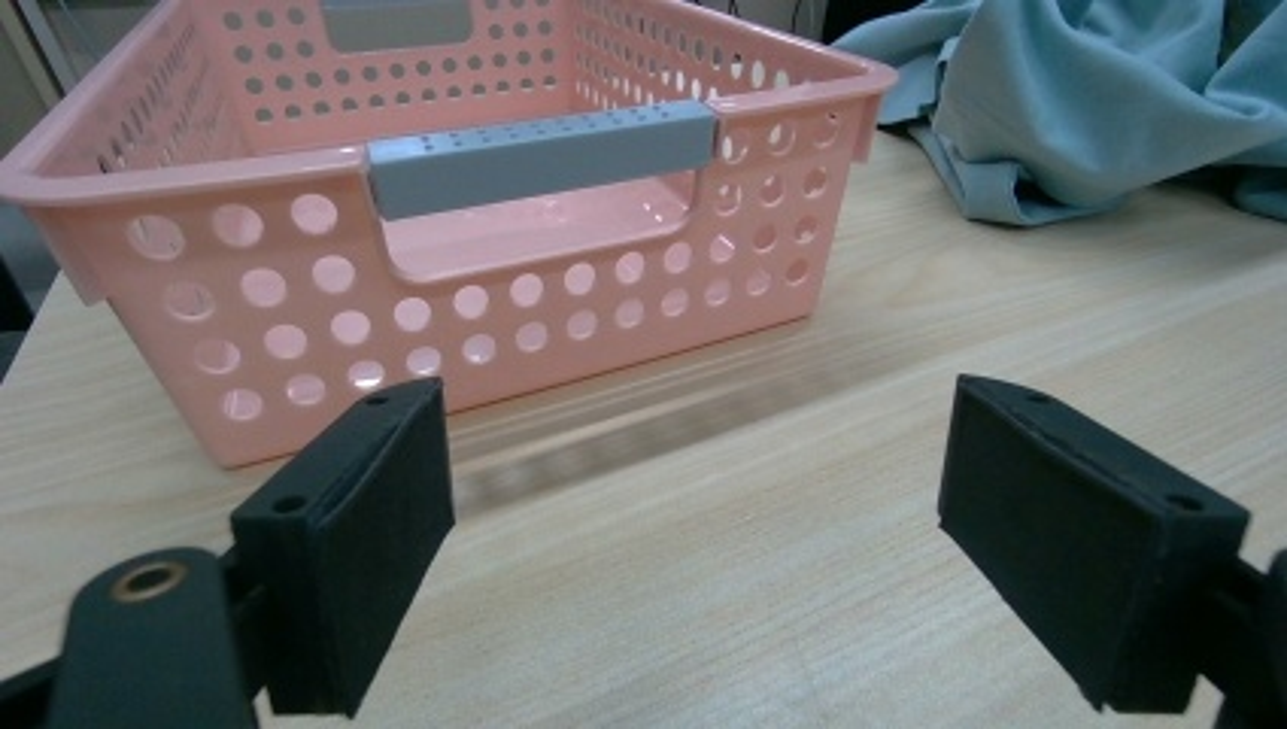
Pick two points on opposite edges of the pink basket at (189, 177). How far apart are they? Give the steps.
Real size ≈ 19.5 cm
Edge pixels: (44, 232), (833, 232)
Apparent size = 833 - 44 = 789 px
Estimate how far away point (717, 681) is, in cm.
13.3
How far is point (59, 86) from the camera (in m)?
1.23
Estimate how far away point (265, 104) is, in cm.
35.9
